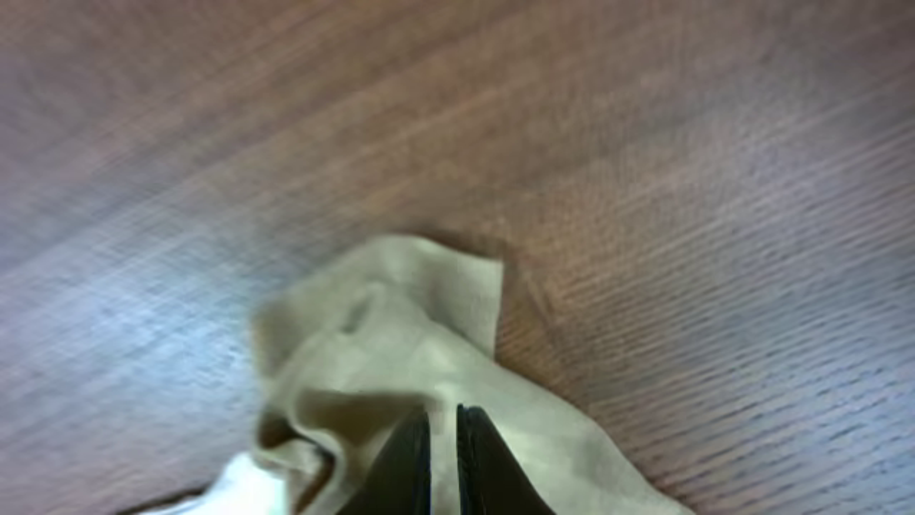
The garment at pixel (376, 335) sits 39mm from the gripper's fingertips.
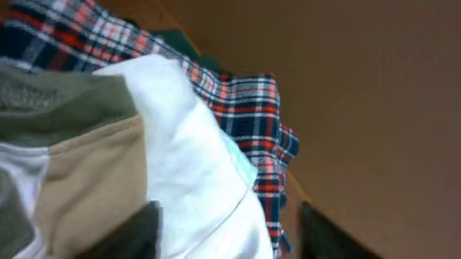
The garment at pixel (73, 38) sits 147mm from the gripper's fingertips.
